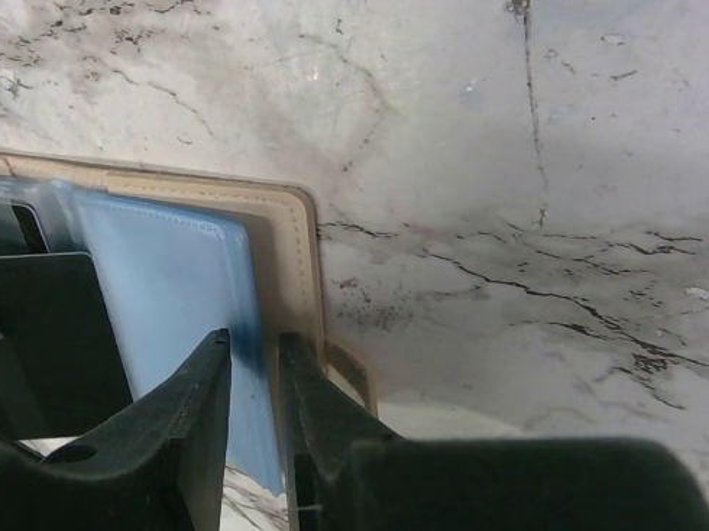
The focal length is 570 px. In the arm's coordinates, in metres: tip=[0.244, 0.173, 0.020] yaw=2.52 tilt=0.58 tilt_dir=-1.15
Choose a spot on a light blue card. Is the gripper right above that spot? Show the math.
Light blue card: pixel (164, 281)
Going straight down, the gripper lands at: (254, 344)
Error right in the image ≈ -0.028 m
Error up in the image ≈ 0.010 m
Image right, in the arm's axes = (cos(yaw), sin(yaw)) = (cos(2.52), sin(2.52)) = (-0.813, 0.582)
Image up, in the arm's axes = (-sin(yaw), cos(yaw)) = (-0.582, -0.813)
Move = error right × image right + error up × image up = -0.028 × (-0.813, 0.582) + 0.010 × (-0.582, -0.813) = (0.017, -0.024) m
Goal = tip + move = (0.244, 0.173) + (0.017, -0.024) = (0.261, 0.149) m
Length of the move = √(0.017² + (-0.024)²) = 0.029 m
Lined up (within 0.02 m)? 0.029 ≥ 0.02, so no
